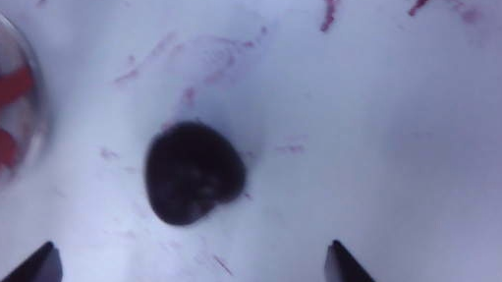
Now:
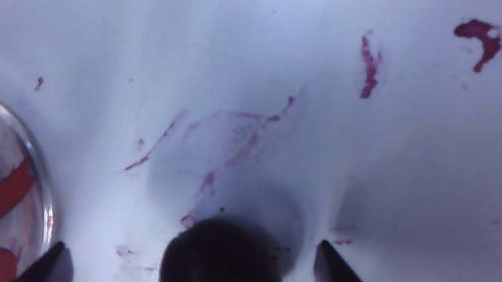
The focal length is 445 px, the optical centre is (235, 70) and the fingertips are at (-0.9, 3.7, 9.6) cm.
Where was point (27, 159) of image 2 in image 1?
[27, 68]
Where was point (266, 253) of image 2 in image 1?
[235, 150]
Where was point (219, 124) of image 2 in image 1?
[201, 46]
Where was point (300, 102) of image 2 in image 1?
[271, 32]
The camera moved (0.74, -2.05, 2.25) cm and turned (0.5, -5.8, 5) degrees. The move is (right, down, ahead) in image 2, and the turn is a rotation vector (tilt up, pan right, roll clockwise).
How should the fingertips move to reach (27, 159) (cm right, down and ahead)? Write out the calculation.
Same point in image 1: (27, 68)
Lens distortion: small
With the camera's turn undone = (27, 68) rotated by (-0.5, 5.8, -5) degrees = (80, 87)
Shift in y = 87 - 159 = -72 px
Pixels from centre = 87 - 70 = 17 px
Depth = (focal length · move down - pixels from centre · move ahead) / shift = (445 · (-2.05) - 17 · 2.25) / (-72) = (-912.25 - 38.25) / (-72) = -950.5 / (-72) = 13.2 cm
Right of the camera = (x - centre x) · depth / focal length = (27 - 235) · 13.2 / 445 = -6.2 cm
Down from the camera = (y - centre y) · depth / focal length = (159 - 70) · 13.2 / 445 = 2.6 cm
Offset = (right, down, depth) - fingertips = (-6.2, 2.6, 13.2) - (-0.9, 3.7, 9.6) = (-5.3, -1.1, 3.6) cm
Between the fingers? no
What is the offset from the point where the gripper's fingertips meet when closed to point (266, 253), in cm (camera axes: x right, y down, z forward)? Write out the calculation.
Same point in image 1: (235, 150)
Lens distortion: small
With the camera's turn undone = (235, 150) rotated by (-0.5, 5.8, -5) degrees = (287, 152)
Shift in y = 152 - 253 = -101 px
Pixels from centre = 152 - 70 = 82 px
Depth = (focal length · move down - pixels from centre · move ahead) / shift = (445 · (-2.05) - 82 · 2.25) / (-101) = (-912.25 - 184.5) / (-101) = -1096.75 / (-101) = 10.9 cm
Right of the camera = (x - centre x) · depth / focal length = (266 - 235) · 10.9 / 445 = 0.8 cm
Down from the camera = (y - centre y) · depth / focal length = (253 - 70) · 10.9 / 445 = 4.5 cm
Offset = (right, down, depth) - fingertips = (0.8, 4.5, 10.9) - (-0.9, 3.7, 9.6) = (1.7, 0.8, 1.3) cm
Between the fingers? maybe
